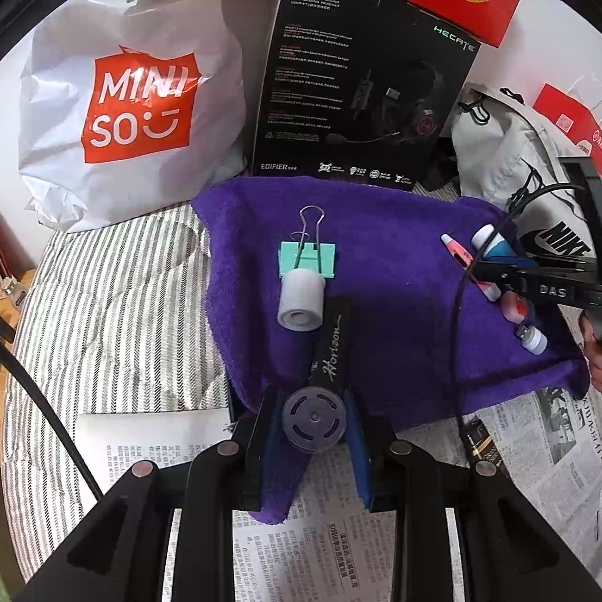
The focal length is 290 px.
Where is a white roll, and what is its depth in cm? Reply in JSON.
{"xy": [301, 301], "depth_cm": 17.2}
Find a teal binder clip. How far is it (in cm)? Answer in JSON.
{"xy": [308, 260], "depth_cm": 20.9}
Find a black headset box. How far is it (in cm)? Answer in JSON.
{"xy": [364, 88], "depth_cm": 20.6}
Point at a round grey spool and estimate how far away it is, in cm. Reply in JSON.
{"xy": [314, 420], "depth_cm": 11.6}
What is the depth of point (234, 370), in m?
0.135
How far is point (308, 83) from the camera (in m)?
0.196
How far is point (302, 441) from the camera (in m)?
0.113
